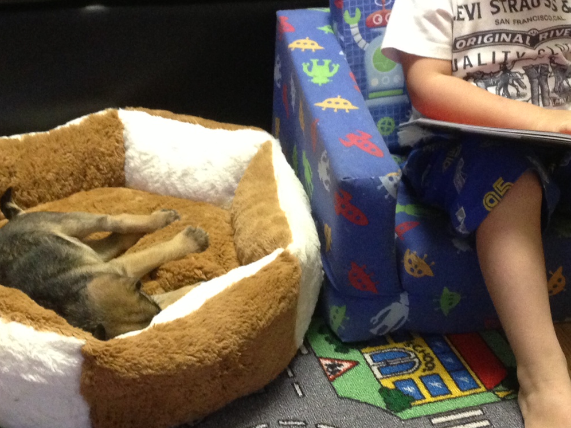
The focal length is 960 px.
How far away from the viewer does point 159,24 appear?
1.61 m

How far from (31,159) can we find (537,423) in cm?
87

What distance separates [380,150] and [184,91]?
532 mm

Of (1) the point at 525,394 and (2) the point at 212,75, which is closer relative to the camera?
(1) the point at 525,394

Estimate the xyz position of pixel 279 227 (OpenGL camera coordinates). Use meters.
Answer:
(-0.01, -0.02, -1.32)

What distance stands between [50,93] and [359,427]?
791 mm

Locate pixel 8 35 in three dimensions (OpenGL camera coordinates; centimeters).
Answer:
(-45, 29, -155)

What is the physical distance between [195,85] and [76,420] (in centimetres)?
71

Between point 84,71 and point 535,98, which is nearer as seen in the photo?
point 535,98

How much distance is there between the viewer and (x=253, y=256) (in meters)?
1.35

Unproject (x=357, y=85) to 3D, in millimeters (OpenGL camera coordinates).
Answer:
(111, 199, -1470)

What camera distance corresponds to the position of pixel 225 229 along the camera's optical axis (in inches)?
59.0

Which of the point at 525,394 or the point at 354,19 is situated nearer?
the point at 525,394

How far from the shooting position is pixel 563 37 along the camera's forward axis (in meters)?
1.35

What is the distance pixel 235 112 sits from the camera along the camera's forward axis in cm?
175

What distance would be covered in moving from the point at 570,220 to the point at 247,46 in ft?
2.11

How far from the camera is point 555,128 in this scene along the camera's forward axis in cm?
118

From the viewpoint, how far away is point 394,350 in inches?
54.1

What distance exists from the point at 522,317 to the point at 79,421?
582 mm

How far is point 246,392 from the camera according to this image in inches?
49.5

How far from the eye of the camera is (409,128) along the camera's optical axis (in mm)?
1391
